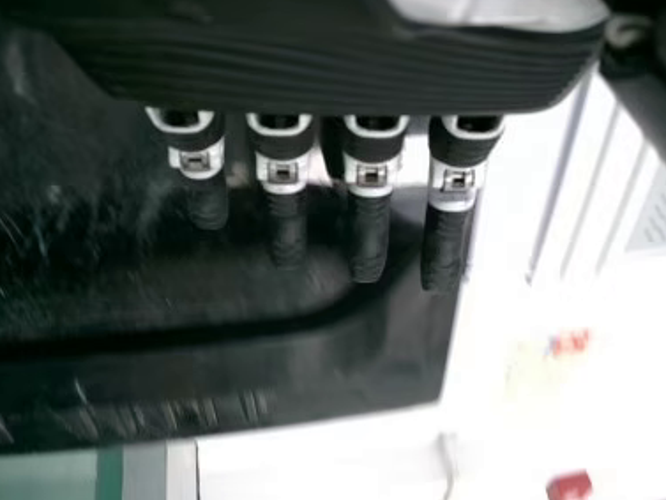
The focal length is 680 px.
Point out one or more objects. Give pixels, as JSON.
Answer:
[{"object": "dark oven", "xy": [36, 200]}]

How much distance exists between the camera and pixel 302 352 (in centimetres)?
19.7

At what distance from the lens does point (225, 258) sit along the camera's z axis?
0.209 metres

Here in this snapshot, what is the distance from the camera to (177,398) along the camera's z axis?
0.677 ft

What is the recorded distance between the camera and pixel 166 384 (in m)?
0.199

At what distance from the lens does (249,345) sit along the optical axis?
19.2 cm

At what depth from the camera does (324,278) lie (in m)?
0.216

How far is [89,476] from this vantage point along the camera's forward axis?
54.5 cm

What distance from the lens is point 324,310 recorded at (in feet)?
0.665
